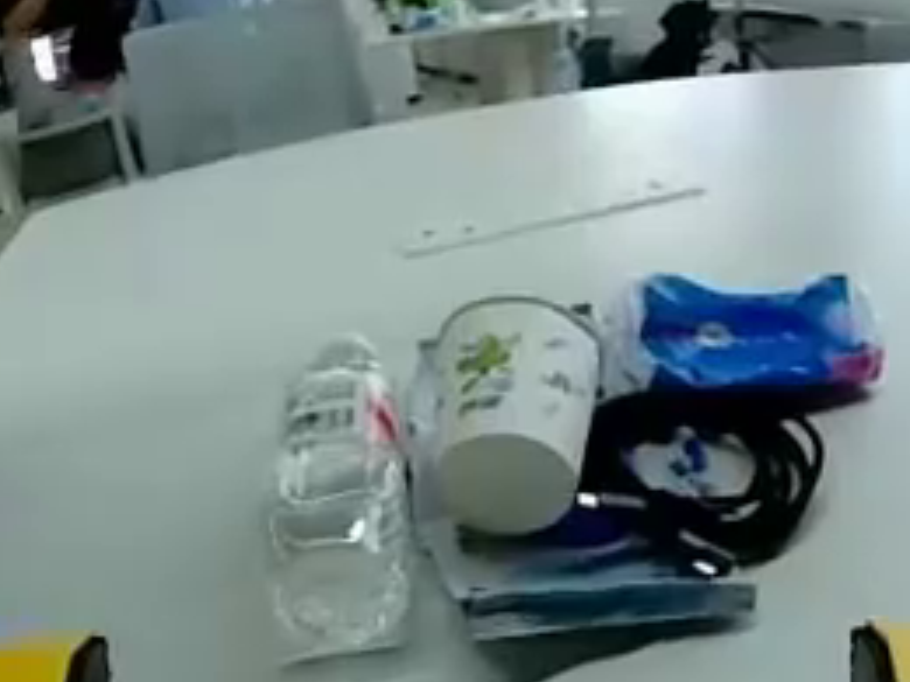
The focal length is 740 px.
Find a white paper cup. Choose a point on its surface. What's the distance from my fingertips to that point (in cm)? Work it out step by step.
Where the fingertips would meet: pixel (441, 615), depth ≈ 12.4 cm
White paper cup: pixel (512, 358), depth ≈ 28.2 cm
Ahead = object depth − fingertip depth = 28.2 − 12.4 = 15.8 cm
Right of the fingertips ≈ 2.4 cm
Down from the fingertips ≈ -3.9 cm
Straight-line distance = √(ahead² + right² + down²) = √(15.8² + 2.4² + (-3.9)²) = 16.5 cm
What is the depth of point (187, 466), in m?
0.37
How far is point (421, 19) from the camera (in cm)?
342.6
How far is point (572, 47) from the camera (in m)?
2.79
